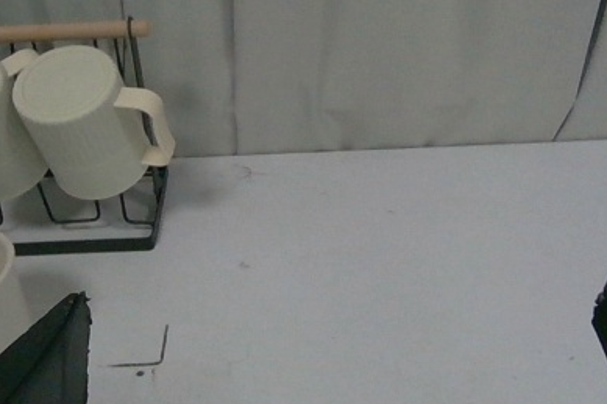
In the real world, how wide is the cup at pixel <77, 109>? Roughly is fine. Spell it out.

nine centimetres

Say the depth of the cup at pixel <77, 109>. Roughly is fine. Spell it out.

forty-three centimetres

